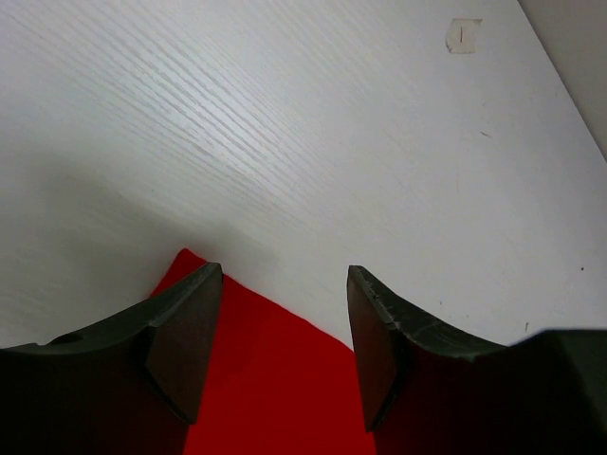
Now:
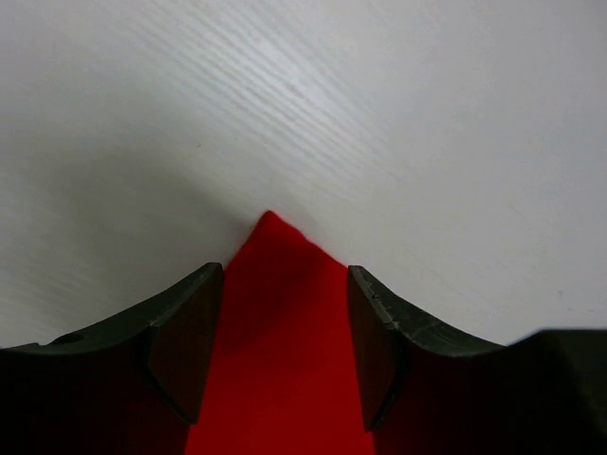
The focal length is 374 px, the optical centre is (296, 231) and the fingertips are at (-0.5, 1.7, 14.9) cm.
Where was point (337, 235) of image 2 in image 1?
[250, 269]
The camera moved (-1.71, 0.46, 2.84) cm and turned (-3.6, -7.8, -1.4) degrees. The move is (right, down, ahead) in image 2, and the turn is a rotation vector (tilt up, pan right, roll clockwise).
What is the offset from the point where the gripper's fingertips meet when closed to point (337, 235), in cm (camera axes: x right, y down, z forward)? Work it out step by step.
In image 1: (250, 269)
Lens distortion: small
Corrected for the turn = (250, 269) rotated by (3.6, 7.8, 1.4) degrees = (301, 245)
Shift in x = 301 − 337 = -36 px
Pixels from centre = 301 − 296 = 5 px
Depth = (focal length × move right − pixels from centre × move ahead) / shift = (374 × (-1.71) − 5 × 2.84) / (-36) = (-639.54 − 14.2) / (-36) = -653.74 / (-36) = 18.2 cm
Right of the camera = (x − centre x) × depth / focal length = (337 − 296) × 18.2 / 374 = 2.0 cm
Down from the camera = (y − centre y) × depth / focal length = (235 − 231) × 18.2 / 374 = 0.2 cm
Offset = (right, down, depth) − fingertips = (2.0, 0.2, 18.2) − (-0.5, 1.7, 14.9) = (2.5, -1.5, 3.3) cm
Would closing now pinch that exact spot? no
